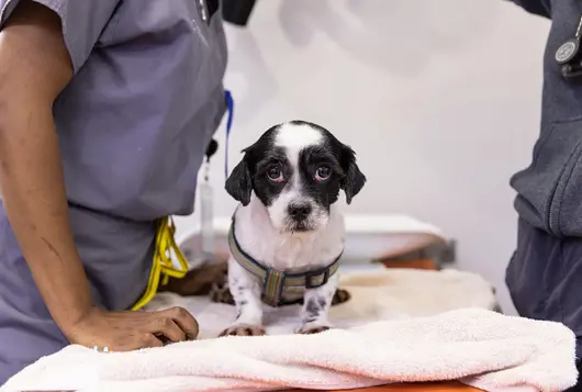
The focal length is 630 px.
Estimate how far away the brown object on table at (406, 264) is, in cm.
138.1
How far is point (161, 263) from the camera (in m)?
0.936
